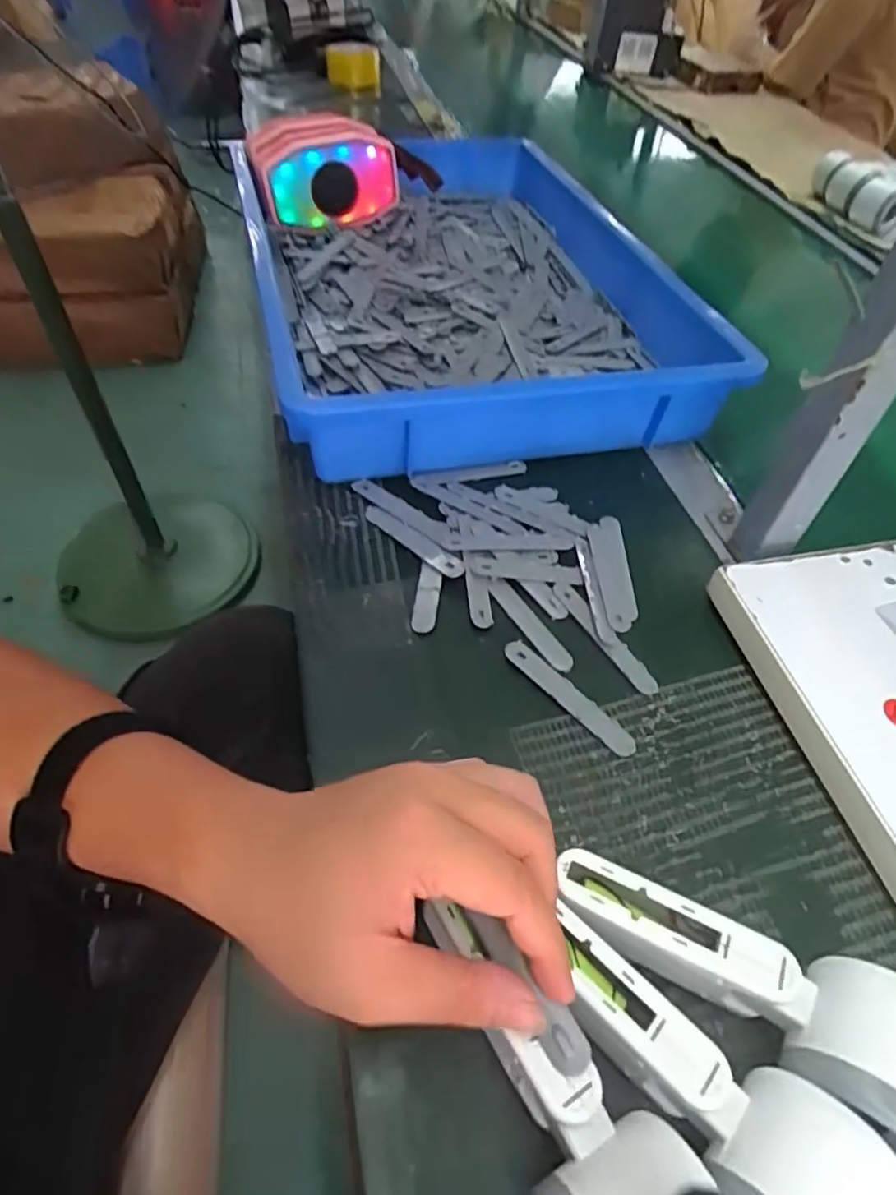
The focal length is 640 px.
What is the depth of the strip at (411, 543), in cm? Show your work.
Opposite edges: (365, 510), (462, 574)
Physical span ≈ 8.2 cm
Span in the image = √((462 - 365)² + (574 - 510)²) = 116 px
Depth = focal length × physical span / span in the image = 640 × 8.2 / 116 = 45.2 cm
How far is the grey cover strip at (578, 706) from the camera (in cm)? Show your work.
Opposite edges: (508, 643), (633, 754)
Physical span ≈ 10.1 cm
Span in the image = √((633 - 508)² + (754 - 643)²) = 167 px
Depth = focal length × physical span / span in the image = 640 × 10.1 / 167 = 38.7 cm
